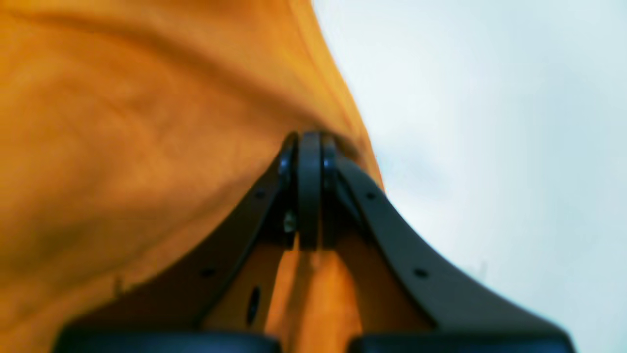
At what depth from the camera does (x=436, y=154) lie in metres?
0.129

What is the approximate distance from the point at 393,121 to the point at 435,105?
2.1 cm

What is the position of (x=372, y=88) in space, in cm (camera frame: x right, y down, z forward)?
(2.6, -4.0, 12.0)

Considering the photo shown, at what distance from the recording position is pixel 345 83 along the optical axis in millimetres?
116

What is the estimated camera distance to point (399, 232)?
0.069m

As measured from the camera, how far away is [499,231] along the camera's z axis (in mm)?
140

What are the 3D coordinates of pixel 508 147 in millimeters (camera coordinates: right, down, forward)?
(96, -14, 132)

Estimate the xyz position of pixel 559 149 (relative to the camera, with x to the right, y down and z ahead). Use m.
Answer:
(0.125, -0.014, 0.135)

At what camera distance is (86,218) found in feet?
0.366

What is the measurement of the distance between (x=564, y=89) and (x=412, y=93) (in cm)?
7.8

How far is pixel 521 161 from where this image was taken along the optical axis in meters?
0.134

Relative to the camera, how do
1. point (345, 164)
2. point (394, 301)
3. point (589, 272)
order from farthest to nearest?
point (589, 272)
point (345, 164)
point (394, 301)

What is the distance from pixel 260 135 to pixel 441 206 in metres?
0.095

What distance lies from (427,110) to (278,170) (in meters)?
0.078

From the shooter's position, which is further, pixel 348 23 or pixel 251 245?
pixel 348 23

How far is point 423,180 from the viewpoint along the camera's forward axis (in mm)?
131

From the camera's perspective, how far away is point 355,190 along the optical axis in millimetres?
85

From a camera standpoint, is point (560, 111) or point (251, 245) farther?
point (560, 111)

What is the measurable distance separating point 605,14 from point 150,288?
0.211m

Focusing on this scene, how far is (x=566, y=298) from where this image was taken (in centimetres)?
15.3

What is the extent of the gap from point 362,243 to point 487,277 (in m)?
0.111

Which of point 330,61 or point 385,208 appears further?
point 330,61

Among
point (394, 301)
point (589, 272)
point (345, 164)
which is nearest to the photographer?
point (394, 301)
